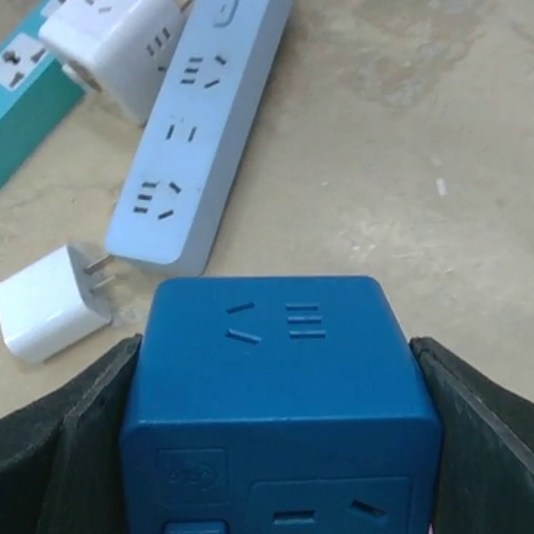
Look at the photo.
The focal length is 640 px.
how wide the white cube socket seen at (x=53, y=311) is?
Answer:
4.8 centimeters
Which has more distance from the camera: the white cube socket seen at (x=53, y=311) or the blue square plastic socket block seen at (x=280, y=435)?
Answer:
The white cube socket
